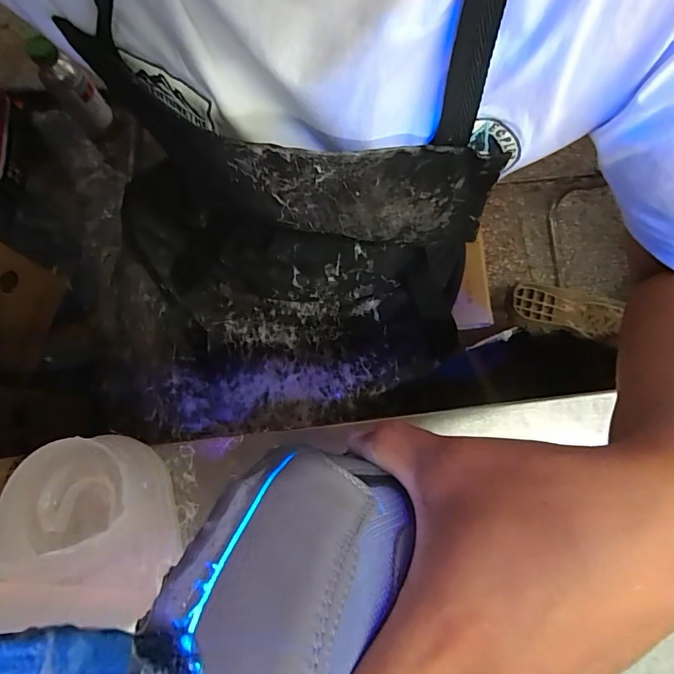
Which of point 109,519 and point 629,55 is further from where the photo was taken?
point 109,519

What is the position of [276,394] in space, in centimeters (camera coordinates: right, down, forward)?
(-6.8, 6.4, 49.6)

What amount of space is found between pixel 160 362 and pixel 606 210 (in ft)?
4.09

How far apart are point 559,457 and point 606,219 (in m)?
1.30

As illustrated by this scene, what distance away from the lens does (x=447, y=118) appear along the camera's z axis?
0.757 ft

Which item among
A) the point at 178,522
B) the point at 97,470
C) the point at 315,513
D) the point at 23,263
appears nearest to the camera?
the point at 315,513

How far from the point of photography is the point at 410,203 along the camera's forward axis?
294mm

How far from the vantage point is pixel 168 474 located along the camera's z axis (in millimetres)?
363

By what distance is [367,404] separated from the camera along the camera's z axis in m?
0.47

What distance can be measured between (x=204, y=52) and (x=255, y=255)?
0.681 ft

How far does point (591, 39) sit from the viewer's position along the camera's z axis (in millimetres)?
199

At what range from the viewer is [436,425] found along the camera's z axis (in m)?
0.38

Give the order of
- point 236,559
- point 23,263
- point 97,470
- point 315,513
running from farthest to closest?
point 23,263 > point 97,470 > point 315,513 > point 236,559

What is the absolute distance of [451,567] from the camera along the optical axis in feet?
0.48

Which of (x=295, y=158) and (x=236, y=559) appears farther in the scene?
(x=295, y=158)

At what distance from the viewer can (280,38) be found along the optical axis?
20.8cm

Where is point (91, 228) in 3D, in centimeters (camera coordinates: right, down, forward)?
(-59.4, -26.2, 106.9)

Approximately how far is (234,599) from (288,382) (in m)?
0.39

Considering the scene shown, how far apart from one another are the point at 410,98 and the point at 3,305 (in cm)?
92.5

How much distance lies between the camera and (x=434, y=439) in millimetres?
185

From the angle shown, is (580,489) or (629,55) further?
(629,55)

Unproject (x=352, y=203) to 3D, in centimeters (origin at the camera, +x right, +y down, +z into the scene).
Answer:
(1.0, -8.8, 29.0)

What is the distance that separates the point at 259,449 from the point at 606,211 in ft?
4.13
